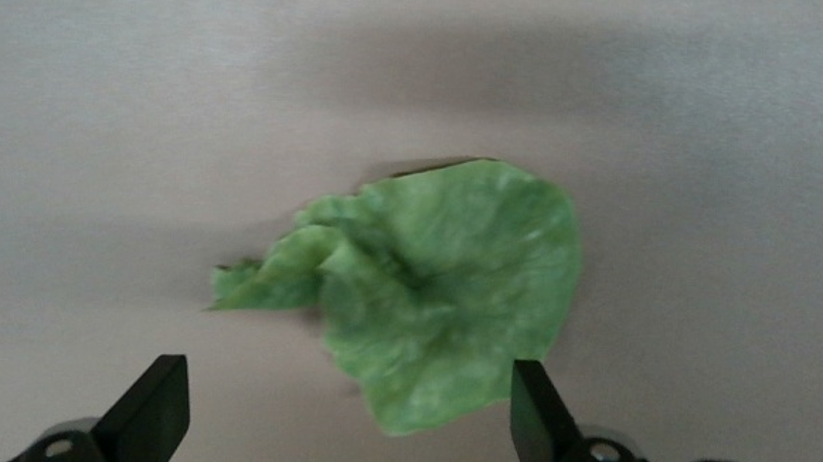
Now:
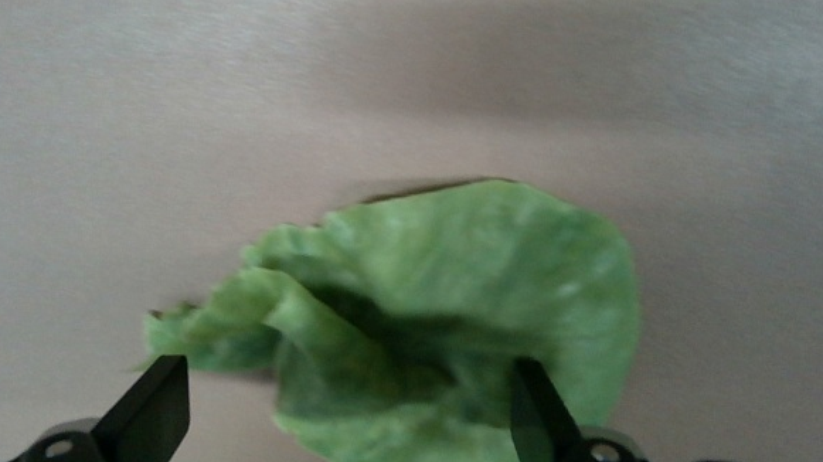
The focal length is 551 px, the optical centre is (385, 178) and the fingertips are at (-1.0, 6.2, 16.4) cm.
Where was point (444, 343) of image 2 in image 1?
[448, 278]
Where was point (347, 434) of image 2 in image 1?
[374, 354]
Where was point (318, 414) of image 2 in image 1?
[357, 334]
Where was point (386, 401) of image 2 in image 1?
[406, 324]
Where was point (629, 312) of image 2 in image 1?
[574, 249]
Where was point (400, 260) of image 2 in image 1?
[417, 218]
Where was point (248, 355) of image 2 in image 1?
[298, 295]
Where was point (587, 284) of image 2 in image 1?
[546, 230]
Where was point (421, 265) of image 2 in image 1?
[432, 222]
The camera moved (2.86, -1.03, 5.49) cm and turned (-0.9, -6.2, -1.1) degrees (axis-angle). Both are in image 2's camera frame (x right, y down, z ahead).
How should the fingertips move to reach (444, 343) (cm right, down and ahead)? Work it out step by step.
Same point in image 1: (448, 278)
Lens distortion: small
Corrected for the turn = (448, 278) rotated by (0.9, 6.2, 1.1) degrees = (507, 273)
Disparity in y = 273 - 343 = -70 px
Pixels from centre = 273 - 178 = 95 px
Depth = (focal length × move down - pixels from centre × move ahead) / disparity = (551 × (-1.03) - 95 × 5.49) / (-70) = (-567.53 - 521.55) / (-70) = -1089.08 / (-70) = 15.6 cm
Right of the camera = (x - centre x) × depth / focal length = (444 - 385) × 15.6 / 551 = 1.7 cm
Down from the camera = (y - centre y) × depth / focal length = (343 - 178) × 15.6 / 551 = 4.7 cm
From the fingertips = (right, down, depth) - fingertips = (1.7, 4.7, 15.6) - (-1.0, 6.2, 16.4) = (2.7, -1.5, -0.8) cm
If I closed now, would that point be between the fingertips? maybe
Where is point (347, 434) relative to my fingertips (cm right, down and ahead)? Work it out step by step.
Same point in image 1: (374, 354)
Lens distortion: small
Corrected for the turn = (374, 354) rotated by (0.9, 6.2, 1.1) degrees = (430, 345)
Disparity in y = 345 - 434 = -89 px
Pixels from centre = 345 - 178 = 167 px
Depth = (focal length × move down - pixels from centre × move ahead) / disparity = (551 × (-1.03) - 167 × 5.49) / (-89) = (-567.53 - 916.83) / (-89) = -1484.36 / (-89) = 16.7 cm
Right of the camera = (x - centre x) × depth / focal length = (347 - 385) × 16.7 / 551 = -1.2 cm
Down from the camera = (y - centre y) × depth / focal length = (434 - 178) × 16.7 / 551 = 7.8 cm
From the fingertips = (right, down, depth) - fingertips = (-1.2, 7.8, 16.7) - (-1.0, 6.2, 16.4) = (-0.2, 1.6, 0.3) cm
If I closed now, would that point be between the fingertips? maybe
